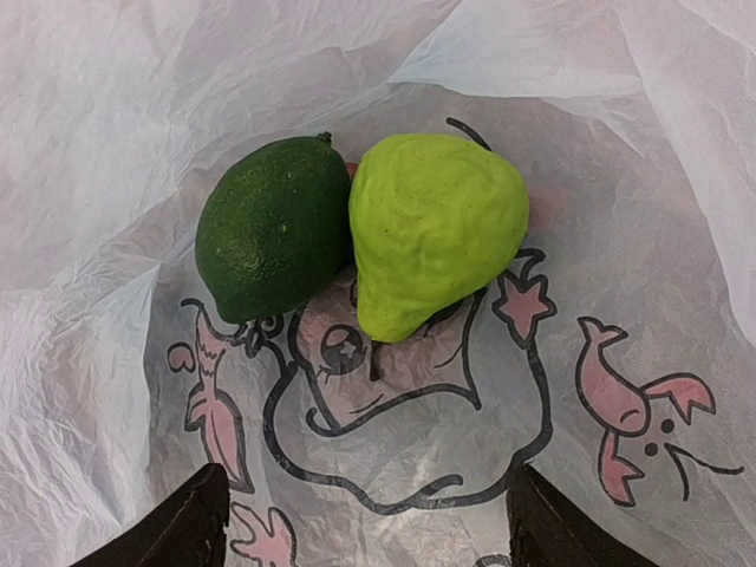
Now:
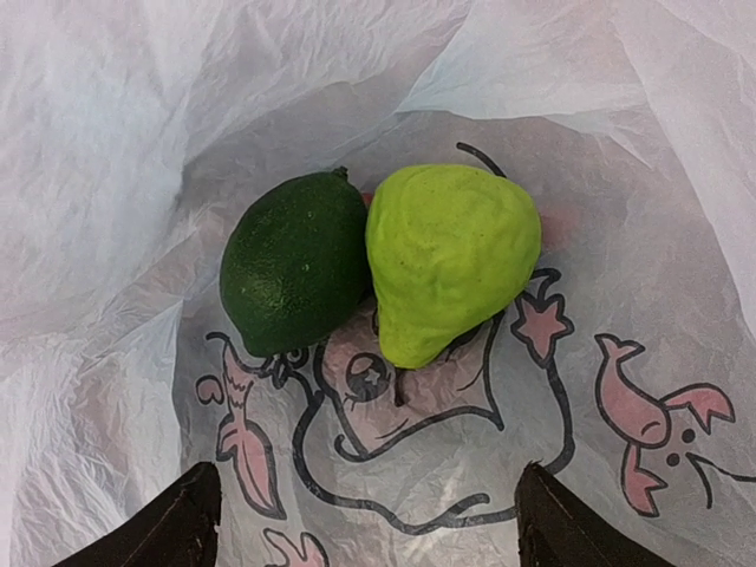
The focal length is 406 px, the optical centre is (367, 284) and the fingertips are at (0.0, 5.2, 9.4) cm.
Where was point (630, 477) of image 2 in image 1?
[607, 465]
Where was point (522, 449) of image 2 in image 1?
[499, 430]
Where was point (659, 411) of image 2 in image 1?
[639, 399]
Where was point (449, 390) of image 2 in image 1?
[426, 366]
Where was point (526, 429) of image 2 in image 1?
[503, 410]
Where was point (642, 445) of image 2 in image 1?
[620, 433]
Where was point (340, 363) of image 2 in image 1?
[316, 334]
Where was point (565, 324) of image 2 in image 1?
[547, 305]
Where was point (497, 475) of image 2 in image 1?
[472, 456]
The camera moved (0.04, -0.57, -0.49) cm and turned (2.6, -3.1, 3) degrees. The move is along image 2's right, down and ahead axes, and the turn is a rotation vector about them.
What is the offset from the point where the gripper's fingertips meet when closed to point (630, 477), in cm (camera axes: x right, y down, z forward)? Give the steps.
In image 1: (607, 465)
Lens distortion: too large to triangulate
Depth by eye: about 13.9 cm
Right of the camera: about 11.6 cm
Down from the camera: about 8.6 cm
From the fingertips = (right, down, depth) - fingertips = (11.6, 8.6, 13.9) - (0.0, 5.2, 9.4) = (11.6, 3.4, 4.5) cm
Between the fingers? no
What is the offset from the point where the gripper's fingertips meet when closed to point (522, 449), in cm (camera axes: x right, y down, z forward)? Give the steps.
In image 1: (499, 430)
Lens distortion: too large to triangulate
Depth by eye: about 15.9 cm
Right of the camera: about 6.8 cm
Down from the camera: about 7.3 cm
From the fingertips = (right, down, depth) - fingertips = (6.8, 7.3, 15.9) - (0.0, 5.2, 9.4) = (6.8, 2.1, 6.5) cm
Between the fingers? no
